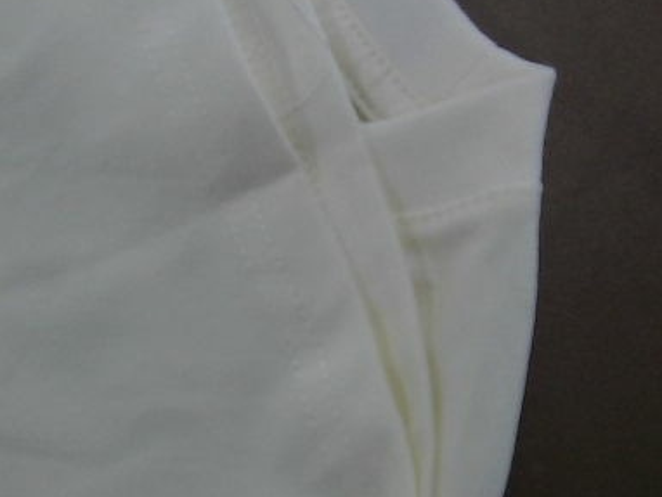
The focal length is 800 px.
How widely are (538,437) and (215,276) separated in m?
0.076

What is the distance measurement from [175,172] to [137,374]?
0.045 meters

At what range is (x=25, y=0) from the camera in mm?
185

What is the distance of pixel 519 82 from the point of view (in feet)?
0.567

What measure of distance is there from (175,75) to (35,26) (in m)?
0.035

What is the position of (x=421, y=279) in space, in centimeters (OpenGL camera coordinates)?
(1.9, -0.7, -16.8)

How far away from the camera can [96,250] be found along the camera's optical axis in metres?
0.176

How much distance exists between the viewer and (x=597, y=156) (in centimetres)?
17.3

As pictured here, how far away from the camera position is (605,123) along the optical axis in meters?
0.174

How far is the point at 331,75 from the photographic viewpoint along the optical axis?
0.178 metres

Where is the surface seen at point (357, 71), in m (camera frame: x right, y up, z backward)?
(0.006, 0.038, -0.177)

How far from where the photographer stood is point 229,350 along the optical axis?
170 millimetres

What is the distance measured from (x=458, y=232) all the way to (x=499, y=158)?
1.8 cm

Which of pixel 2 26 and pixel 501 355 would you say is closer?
pixel 501 355

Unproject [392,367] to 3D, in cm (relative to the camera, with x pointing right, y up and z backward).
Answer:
(1.3, -2.5, -16.6)

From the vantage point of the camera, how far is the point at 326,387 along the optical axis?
167mm

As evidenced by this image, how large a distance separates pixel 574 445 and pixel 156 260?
3.81 inches

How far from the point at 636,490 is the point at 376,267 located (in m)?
0.070

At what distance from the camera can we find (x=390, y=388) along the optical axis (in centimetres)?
16.5
